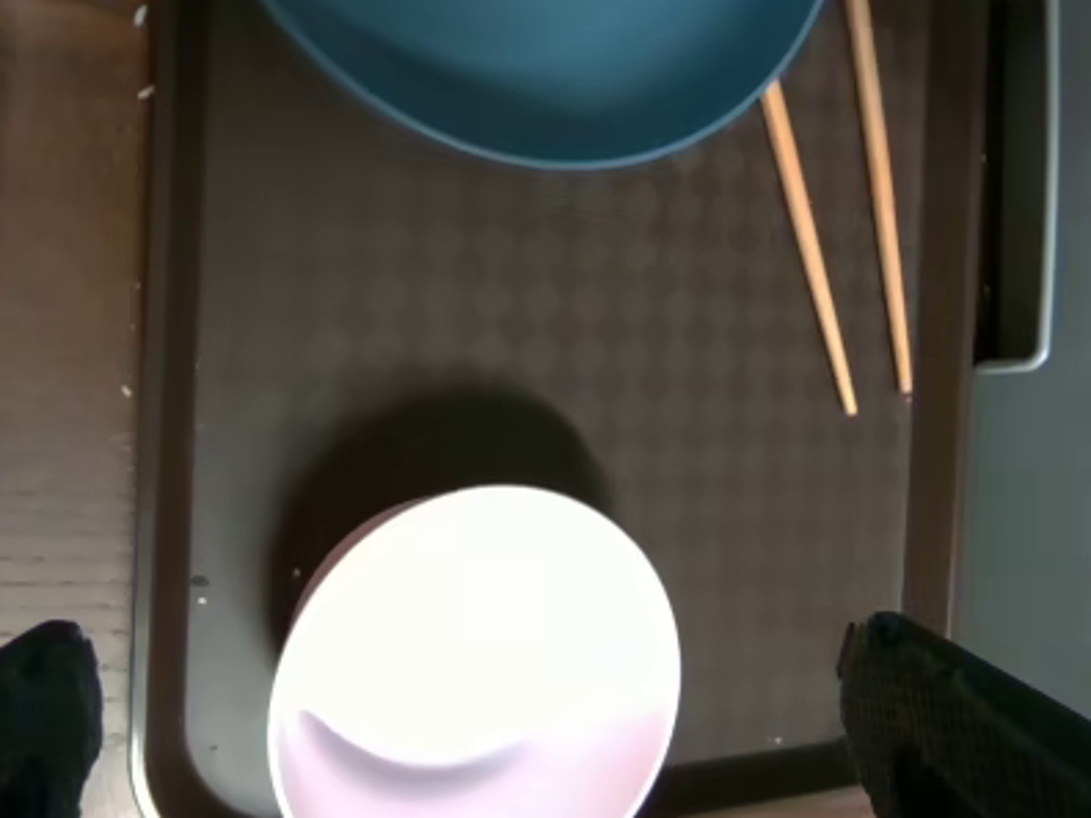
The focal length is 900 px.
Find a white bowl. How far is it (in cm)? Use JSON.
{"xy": [472, 709], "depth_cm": 28.1}
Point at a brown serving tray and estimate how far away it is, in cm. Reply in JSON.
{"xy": [442, 320], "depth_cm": 28.5}
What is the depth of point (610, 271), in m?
0.305
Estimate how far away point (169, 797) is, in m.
0.256
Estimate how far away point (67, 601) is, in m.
0.249
